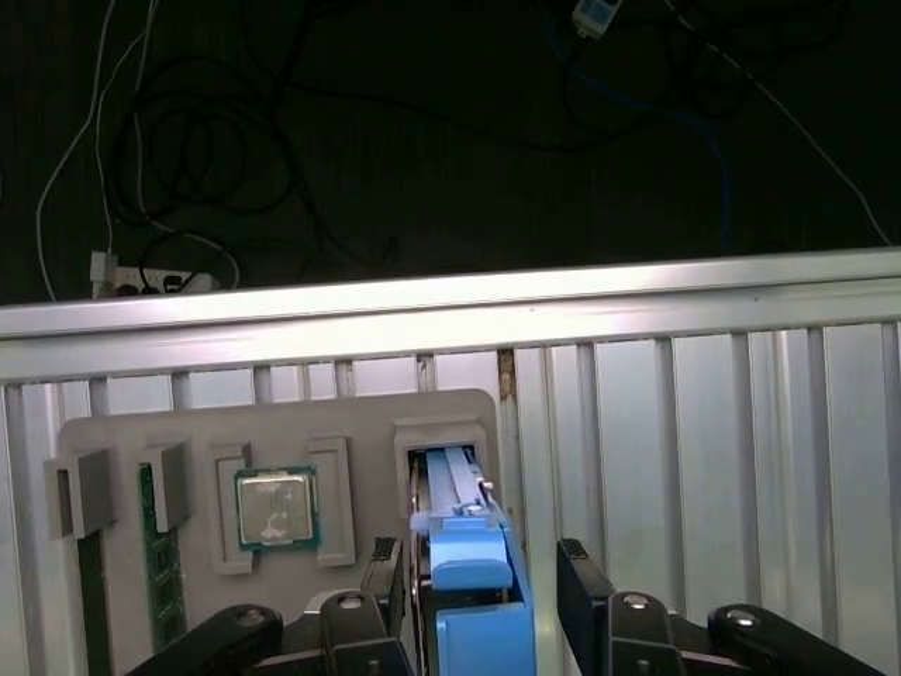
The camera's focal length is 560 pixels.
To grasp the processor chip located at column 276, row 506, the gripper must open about 3 cm.
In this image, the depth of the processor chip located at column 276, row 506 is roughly 25 cm.
